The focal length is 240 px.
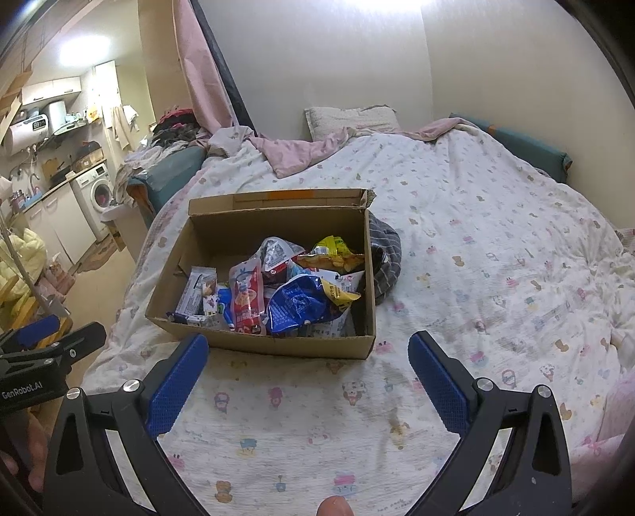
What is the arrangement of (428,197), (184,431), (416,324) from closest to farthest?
1. (184,431)
2. (416,324)
3. (428,197)

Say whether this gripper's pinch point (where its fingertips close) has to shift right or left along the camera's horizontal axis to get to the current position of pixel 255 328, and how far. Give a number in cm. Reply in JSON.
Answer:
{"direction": "left", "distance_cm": 6.4}

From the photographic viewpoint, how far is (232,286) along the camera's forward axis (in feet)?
1.064

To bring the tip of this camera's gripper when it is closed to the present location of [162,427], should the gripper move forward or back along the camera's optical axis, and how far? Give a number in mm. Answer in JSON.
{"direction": "back", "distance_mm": 69}

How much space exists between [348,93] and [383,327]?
164.8 centimetres

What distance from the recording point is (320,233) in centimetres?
36.0

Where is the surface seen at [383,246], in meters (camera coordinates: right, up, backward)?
(0.113, 0.027, -0.356)

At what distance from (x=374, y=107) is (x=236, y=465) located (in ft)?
6.045

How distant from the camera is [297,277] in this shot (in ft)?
0.821

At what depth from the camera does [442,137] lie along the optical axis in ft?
3.104

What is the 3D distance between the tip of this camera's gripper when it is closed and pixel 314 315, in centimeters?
10.4

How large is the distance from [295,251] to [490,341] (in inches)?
11.87

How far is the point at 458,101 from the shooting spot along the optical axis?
3.572 ft

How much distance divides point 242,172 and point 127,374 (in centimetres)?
68.9

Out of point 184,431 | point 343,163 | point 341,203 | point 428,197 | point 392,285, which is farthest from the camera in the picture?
point 343,163

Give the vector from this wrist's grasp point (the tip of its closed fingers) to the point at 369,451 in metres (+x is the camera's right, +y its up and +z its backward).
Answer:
(0.060, -0.150, -0.056)

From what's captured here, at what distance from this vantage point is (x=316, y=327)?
0.259m

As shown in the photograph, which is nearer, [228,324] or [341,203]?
[228,324]

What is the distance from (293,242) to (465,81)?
1.568 m

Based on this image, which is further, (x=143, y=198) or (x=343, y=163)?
(x=343, y=163)

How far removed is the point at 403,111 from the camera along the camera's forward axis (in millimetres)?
1422

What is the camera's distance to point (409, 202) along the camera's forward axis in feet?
1.814

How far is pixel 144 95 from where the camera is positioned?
2.261m

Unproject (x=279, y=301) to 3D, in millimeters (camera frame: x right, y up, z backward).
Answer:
(-29, -37, -242)

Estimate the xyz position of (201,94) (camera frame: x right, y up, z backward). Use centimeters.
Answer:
(-49.4, 78.9, -85.5)

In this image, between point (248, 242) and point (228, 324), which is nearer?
point (228, 324)

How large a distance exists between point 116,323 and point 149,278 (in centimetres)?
12.5
